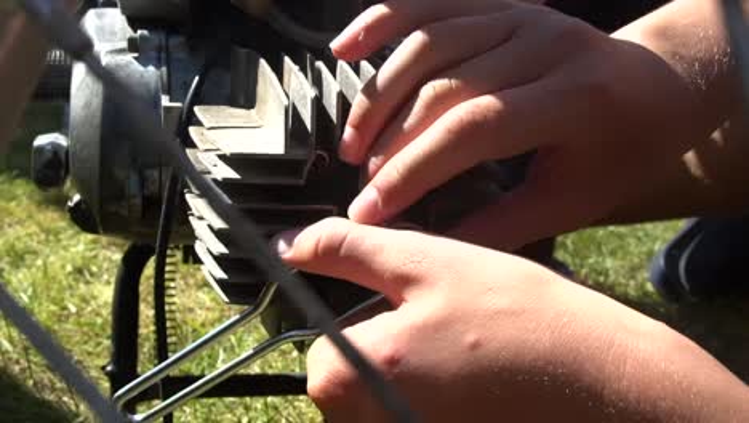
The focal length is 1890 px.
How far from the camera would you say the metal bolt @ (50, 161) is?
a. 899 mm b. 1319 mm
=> a. 899 mm
